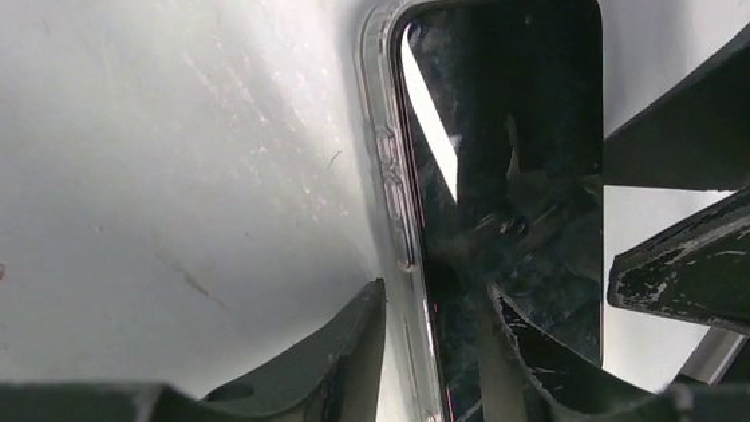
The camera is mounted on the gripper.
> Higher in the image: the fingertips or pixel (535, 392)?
The fingertips
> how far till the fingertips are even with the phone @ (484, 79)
3.8cm
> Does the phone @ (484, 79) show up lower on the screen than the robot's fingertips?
No
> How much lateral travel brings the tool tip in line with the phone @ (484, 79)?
Right by 1.6cm
